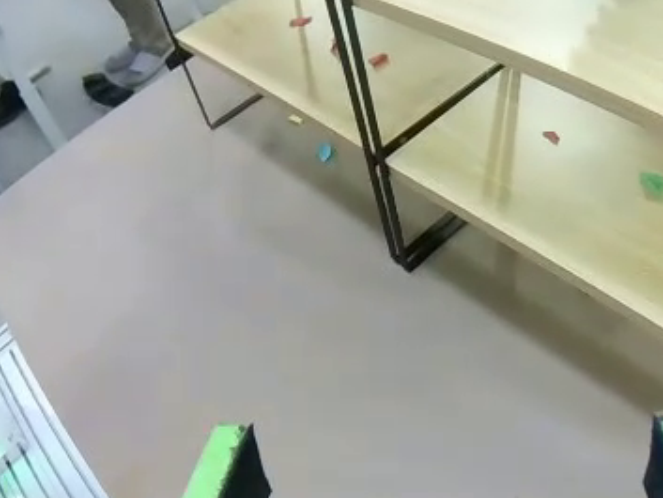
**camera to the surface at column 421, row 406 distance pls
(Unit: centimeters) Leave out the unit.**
62.6

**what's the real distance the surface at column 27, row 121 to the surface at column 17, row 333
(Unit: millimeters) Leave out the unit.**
2450

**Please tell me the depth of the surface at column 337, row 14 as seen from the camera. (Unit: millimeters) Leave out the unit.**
509

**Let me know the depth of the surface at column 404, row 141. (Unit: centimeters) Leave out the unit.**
62.9

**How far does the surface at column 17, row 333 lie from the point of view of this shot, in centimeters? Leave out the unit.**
81.4

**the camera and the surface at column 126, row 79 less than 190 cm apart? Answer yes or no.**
no

